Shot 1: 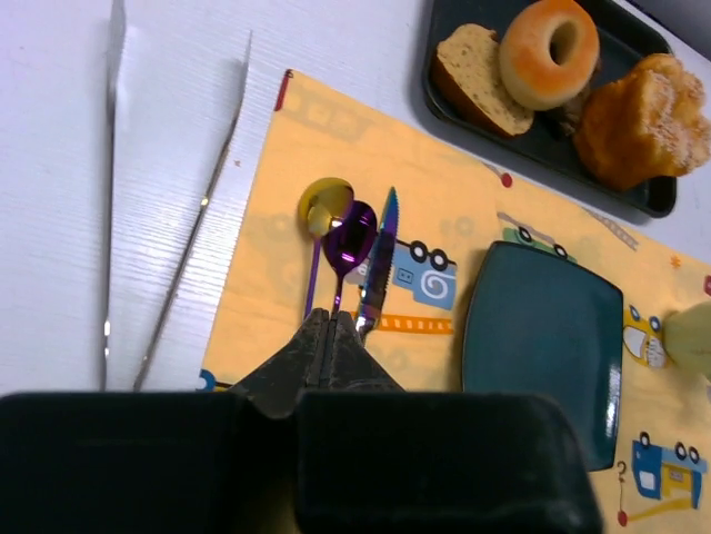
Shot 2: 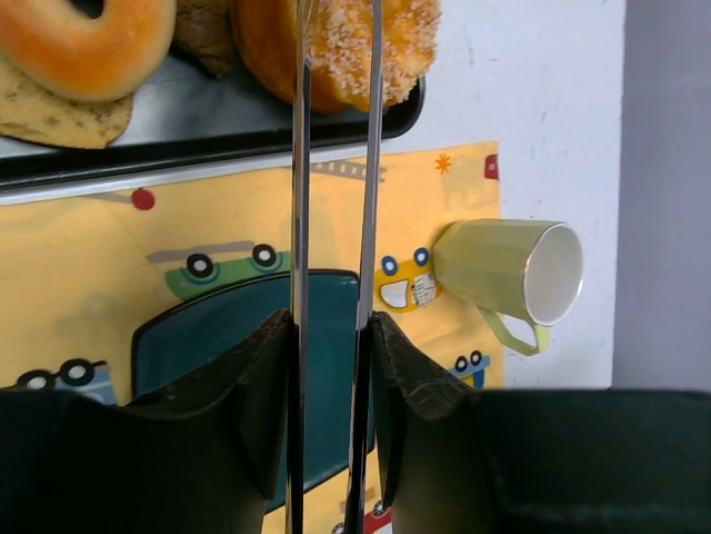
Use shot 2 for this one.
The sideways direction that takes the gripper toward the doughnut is left.
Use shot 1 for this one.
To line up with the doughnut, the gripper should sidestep right.
